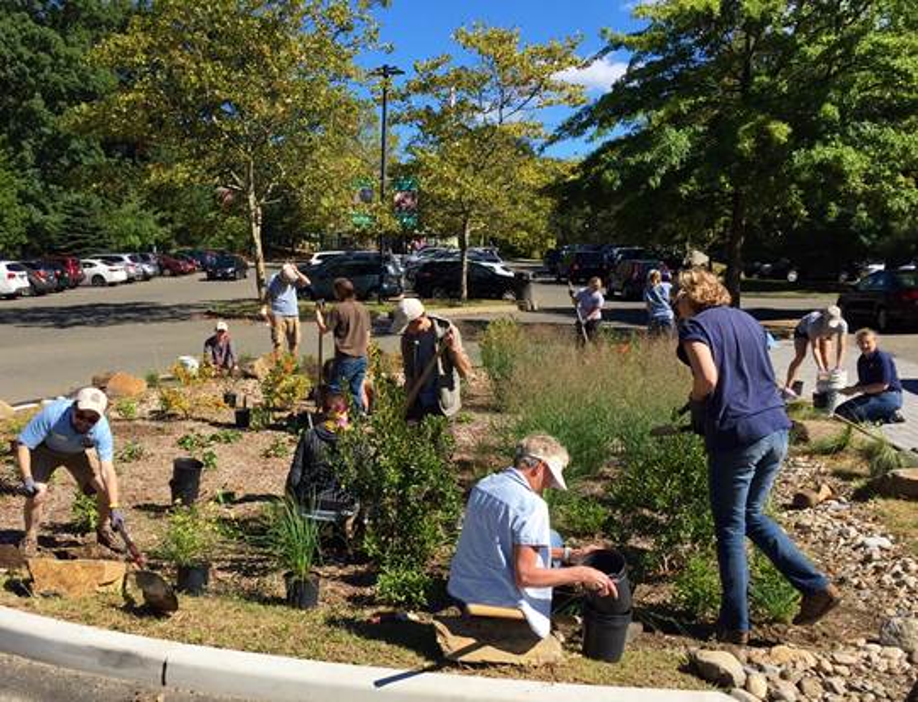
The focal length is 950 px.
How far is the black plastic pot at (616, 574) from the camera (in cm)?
404.7
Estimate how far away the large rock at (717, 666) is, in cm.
395.1
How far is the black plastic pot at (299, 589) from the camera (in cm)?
466.8
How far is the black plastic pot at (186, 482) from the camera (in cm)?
634.4
